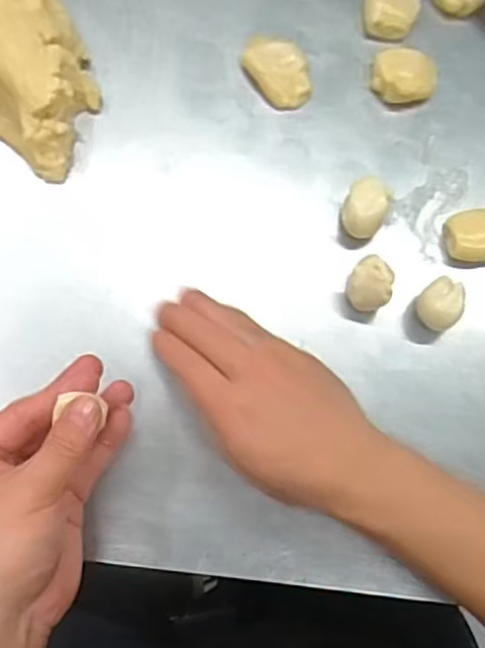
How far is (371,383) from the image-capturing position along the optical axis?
17.95 inches

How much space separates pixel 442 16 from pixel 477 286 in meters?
0.201

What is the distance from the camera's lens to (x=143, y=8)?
1.747ft

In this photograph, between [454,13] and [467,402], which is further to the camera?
[454,13]

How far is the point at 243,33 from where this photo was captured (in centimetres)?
53.3

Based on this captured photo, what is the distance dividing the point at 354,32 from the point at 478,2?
0.097 m

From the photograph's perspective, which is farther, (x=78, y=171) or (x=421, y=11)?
(x=421, y=11)

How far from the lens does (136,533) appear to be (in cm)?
42.0

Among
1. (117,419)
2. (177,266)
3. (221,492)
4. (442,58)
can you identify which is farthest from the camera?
(442,58)

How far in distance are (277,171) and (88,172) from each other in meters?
0.133

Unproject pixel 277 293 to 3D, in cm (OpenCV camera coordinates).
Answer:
(2.4, -1.8, 48.7)

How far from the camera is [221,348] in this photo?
1.351ft

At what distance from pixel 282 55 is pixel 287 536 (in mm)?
335

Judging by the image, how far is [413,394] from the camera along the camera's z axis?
462 mm

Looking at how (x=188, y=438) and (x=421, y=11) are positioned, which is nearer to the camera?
(x=188, y=438)

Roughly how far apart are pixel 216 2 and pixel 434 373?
1.012 ft

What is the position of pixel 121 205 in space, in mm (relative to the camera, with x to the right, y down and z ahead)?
(-85, -78, 495)

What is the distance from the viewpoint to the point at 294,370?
15.99 inches

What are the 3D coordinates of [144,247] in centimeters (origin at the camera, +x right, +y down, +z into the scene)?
(-6.8, -4.9, 48.8)

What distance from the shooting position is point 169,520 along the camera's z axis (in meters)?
0.424

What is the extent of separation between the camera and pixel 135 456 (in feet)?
1.432

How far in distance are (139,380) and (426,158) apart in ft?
0.874

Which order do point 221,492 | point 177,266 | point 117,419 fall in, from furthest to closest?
point 177,266 > point 221,492 > point 117,419
